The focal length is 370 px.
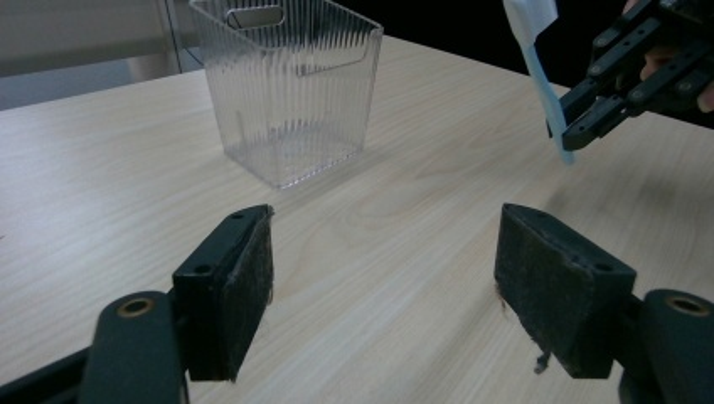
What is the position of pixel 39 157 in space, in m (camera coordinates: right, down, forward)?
(-0.251, -0.036, 0.287)

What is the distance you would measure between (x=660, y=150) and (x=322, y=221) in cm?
37.7

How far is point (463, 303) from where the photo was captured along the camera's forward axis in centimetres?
20.8

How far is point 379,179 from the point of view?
300 mm

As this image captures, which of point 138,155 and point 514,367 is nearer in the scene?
point 514,367

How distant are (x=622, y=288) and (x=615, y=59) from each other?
23.8cm

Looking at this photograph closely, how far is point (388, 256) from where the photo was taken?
0.763ft

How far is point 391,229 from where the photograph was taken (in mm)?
253

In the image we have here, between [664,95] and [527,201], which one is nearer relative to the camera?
[664,95]

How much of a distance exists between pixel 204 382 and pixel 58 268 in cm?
11.7

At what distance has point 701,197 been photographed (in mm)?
319

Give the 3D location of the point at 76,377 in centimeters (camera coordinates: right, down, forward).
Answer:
(-4.5, 2.8, 5.8)

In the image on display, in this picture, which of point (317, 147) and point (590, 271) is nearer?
point (590, 271)

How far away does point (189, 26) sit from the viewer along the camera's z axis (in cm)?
143.1

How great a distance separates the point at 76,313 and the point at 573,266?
220 mm

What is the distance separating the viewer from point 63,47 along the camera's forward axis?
120.5 centimetres

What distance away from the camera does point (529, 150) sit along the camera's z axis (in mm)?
362
